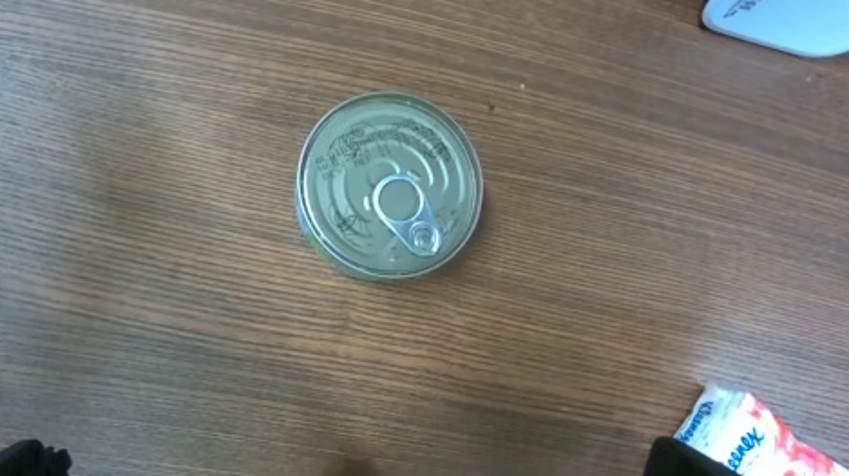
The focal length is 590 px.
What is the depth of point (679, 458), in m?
0.085
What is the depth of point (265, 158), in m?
0.260
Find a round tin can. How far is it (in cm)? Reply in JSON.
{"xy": [388, 192], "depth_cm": 23.5}
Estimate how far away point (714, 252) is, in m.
0.291
